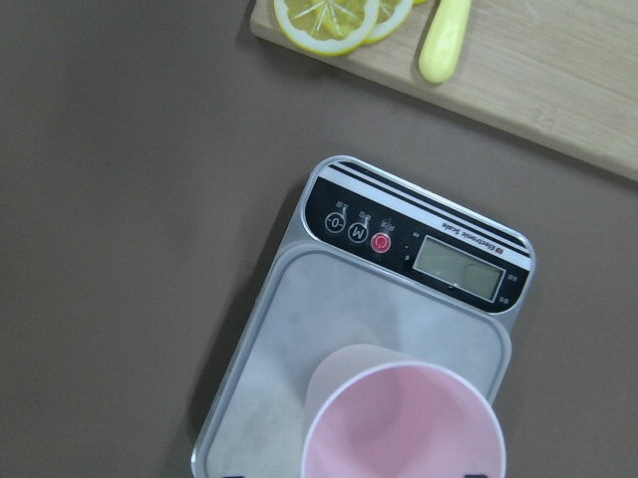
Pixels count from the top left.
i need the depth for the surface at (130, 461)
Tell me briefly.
Measured from the camera, the surface at (130, 461) is 272 mm away.
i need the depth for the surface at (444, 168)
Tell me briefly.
Measured from the camera, the surface at (444, 168) is 294 mm away.
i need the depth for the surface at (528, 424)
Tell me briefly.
Measured from the camera, the surface at (528, 424) is 304 mm away.
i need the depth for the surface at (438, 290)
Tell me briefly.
Measured from the camera, the surface at (438, 290) is 272 mm away.
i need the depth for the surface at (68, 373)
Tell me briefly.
Measured from the camera, the surface at (68, 373) is 267 mm away.
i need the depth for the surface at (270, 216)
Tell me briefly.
Measured from the camera, the surface at (270, 216) is 280 mm away.
